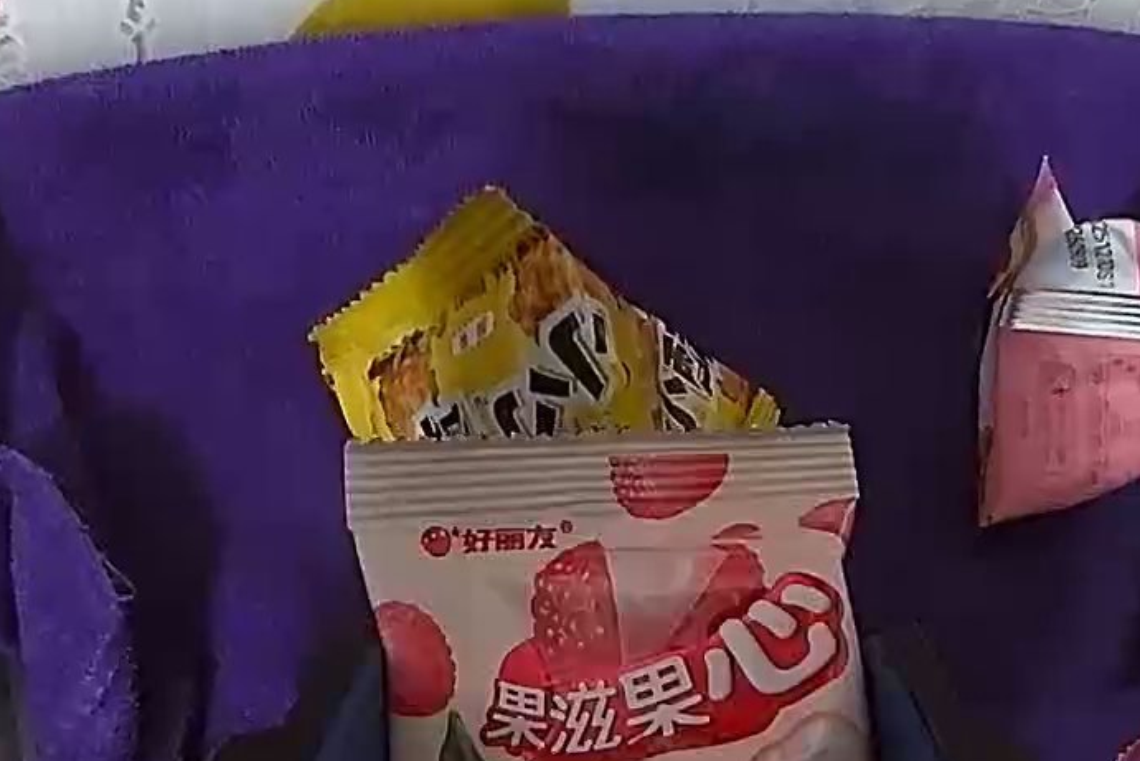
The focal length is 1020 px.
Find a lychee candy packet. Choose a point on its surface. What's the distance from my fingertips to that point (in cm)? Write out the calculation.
Where the fingertips would meet: pixel (623, 650), depth ≈ 13.1 cm
Lychee candy packet: pixel (627, 727), depth ≈ 10.8 cm
Ahead = object depth - fingertip depth = 10.8 - 13.1 = -2.3 cm
Right of the fingertips ≈ 0.0 cm
Down from the fingertips ≈ 0.3 cm
Total distance = √(ahead² + right² + down²) = √((-2.3)² + 0.0² + 0.3²) = 2.3 cm
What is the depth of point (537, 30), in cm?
18.6
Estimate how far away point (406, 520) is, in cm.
11.5
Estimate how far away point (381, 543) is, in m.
0.114
